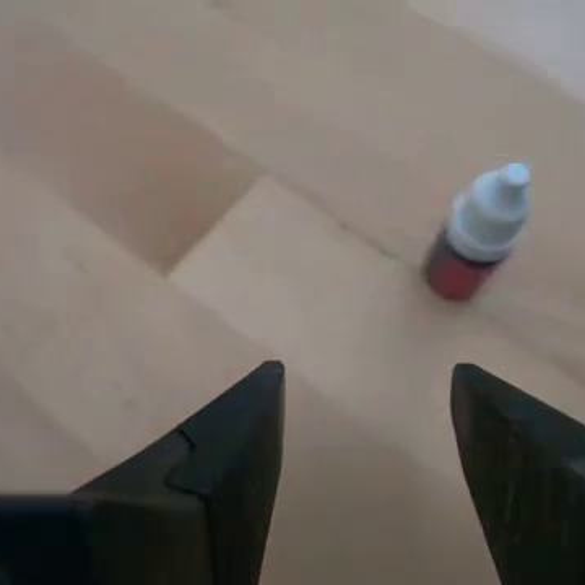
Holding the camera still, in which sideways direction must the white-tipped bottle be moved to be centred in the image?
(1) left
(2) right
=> 1
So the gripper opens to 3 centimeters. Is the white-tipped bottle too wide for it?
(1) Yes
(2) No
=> 2
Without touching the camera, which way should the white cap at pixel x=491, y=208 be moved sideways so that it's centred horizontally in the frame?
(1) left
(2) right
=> 1
